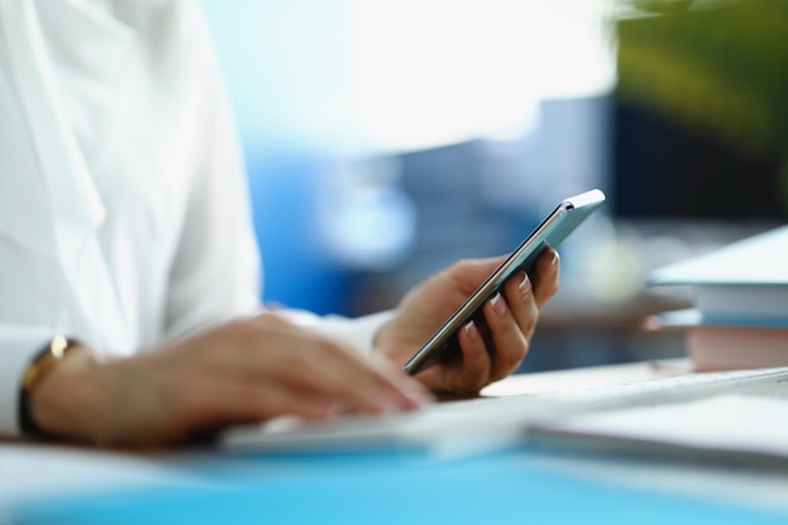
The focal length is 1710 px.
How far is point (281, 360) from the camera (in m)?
0.738
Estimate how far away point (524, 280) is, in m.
1.037
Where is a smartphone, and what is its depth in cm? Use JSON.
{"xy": [499, 277], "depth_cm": 99.7}
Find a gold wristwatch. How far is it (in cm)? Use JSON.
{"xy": [35, 375], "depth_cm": 82.2}
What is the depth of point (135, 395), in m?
0.765
